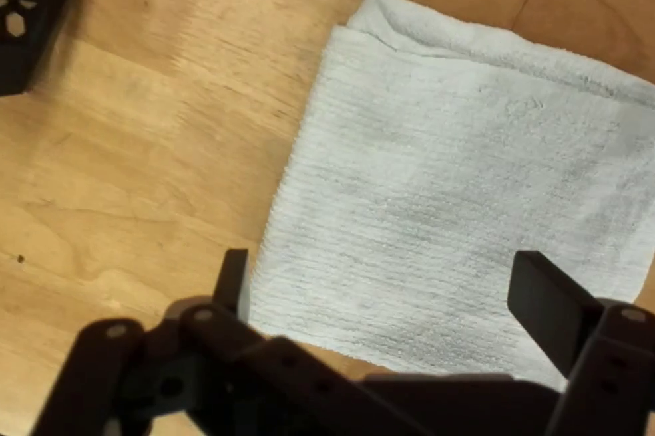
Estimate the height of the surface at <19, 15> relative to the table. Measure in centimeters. About 1.5 centimeters.
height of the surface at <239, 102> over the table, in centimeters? About 0.0 centimeters.
